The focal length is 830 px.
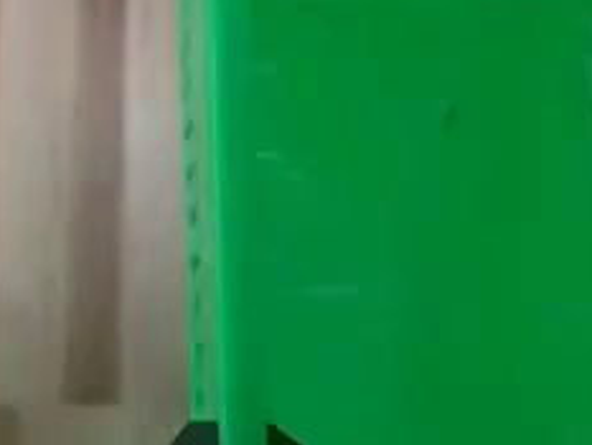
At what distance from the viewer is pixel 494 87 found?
22.4 centimetres

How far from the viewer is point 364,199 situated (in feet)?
0.67

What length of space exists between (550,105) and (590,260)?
0.04m

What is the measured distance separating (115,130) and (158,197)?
0.03m

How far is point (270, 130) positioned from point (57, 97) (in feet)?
0.37

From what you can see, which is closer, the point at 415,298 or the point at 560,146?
the point at 415,298

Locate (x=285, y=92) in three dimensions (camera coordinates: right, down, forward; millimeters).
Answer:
(-3, -30, 203)

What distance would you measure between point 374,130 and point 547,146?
48 millimetres

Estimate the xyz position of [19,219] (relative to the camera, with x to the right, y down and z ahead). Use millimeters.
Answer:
(-94, -1, 269)

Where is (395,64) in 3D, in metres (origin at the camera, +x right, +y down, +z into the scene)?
(0.023, -0.038, 0.216)

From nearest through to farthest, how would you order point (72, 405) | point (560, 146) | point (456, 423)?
point (456, 423) → point (560, 146) → point (72, 405)

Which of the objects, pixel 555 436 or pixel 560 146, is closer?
pixel 555 436

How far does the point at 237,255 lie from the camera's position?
3.75 inches

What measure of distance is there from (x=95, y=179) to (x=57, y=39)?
51 millimetres

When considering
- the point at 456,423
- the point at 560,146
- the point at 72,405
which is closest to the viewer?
the point at 456,423

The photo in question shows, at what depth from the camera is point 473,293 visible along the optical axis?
0.21m

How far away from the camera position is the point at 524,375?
208 millimetres

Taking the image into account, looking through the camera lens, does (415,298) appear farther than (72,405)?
No

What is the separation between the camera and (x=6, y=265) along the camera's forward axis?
0.27 meters

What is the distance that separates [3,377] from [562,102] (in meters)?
0.18

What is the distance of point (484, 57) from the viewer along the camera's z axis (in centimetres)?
22.5

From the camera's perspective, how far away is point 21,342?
26.1 cm

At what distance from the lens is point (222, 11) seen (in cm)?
10.5
